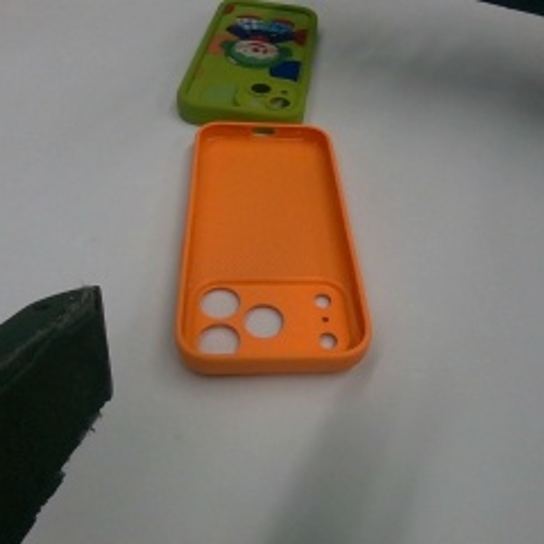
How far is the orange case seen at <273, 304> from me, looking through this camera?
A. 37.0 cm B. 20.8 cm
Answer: B
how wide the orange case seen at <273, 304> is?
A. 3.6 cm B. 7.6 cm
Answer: B
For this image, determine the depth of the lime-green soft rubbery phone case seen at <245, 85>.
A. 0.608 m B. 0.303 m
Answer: B
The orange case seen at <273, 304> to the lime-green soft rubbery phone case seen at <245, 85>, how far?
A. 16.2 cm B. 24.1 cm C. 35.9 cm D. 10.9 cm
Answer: A
